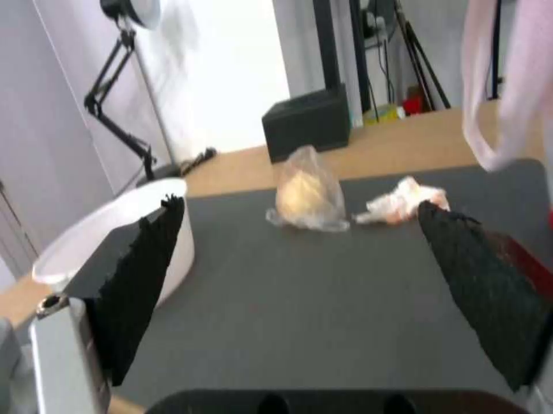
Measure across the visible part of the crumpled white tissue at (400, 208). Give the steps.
Real size ≈ 4.6 cm
Edge pixels: (395, 188), (403, 221)
Size in pixels = sqrt((403 - 395)^2 + (221 - 188)^2) = 34 px
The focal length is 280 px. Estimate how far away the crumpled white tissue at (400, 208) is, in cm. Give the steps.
Distance = focal length * real size / size in pixels = 280 * 4.6 / 34 = 37.9 cm
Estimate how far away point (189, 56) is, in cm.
92.6
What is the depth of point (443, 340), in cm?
24.7
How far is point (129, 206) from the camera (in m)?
0.529
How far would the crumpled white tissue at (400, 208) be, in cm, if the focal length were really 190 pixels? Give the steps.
Distance = focal length * real size / size in pixels = 190 * 4.6 / 34 = 25.7 cm
